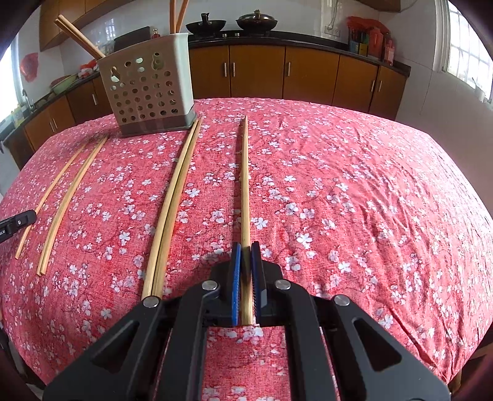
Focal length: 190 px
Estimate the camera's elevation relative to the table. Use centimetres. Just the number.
12.3

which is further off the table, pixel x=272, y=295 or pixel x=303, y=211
pixel x=272, y=295

